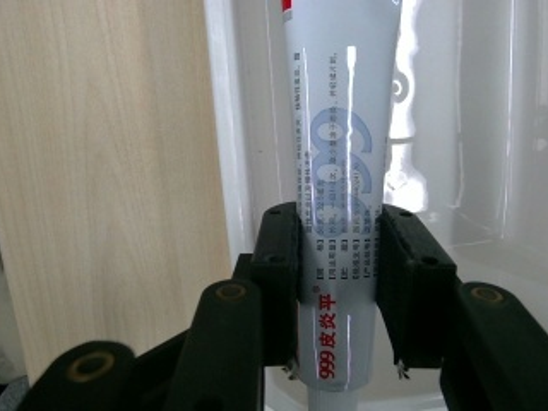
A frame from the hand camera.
(1) Which is further off, the spot at (153, 285) or the ointment tube located at (336, 170)?
A) the ointment tube located at (336, 170)
B) the spot at (153, 285)
Solution: B
(2) distance from the spot at (185, 300) to the ointment tube located at (336, 170)?
A) 19.0 centimetres
B) 10.8 centimetres
Solution: A
(3) Estimate the true distance between the spot at (422, 266) and the spot at (139, 41).
A) 21.2 centimetres
B) 84.1 centimetres
C) 10.6 centimetres
D) 42.2 centimetres
Solution: A
(4) Work out whether the spot at (422, 266) or the spot at (480, 38) is the more distant one.
A) the spot at (480, 38)
B) the spot at (422, 266)
Solution: A
(5) 50 centimetres — is the spot at (47, 223) closer than that to the camera?
A) Yes
B) No
Solution: A
(6) How far is it from the spot at (480, 38) over to the spot at (220, 19)?
A) 7.7 centimetres
B) 15.8 centimetres
Solution: B
(7) Need depth of the spot at (139, 41) from the camera.
A) 37.3 centimetres
B) 22.0 centimetres
Solution: B
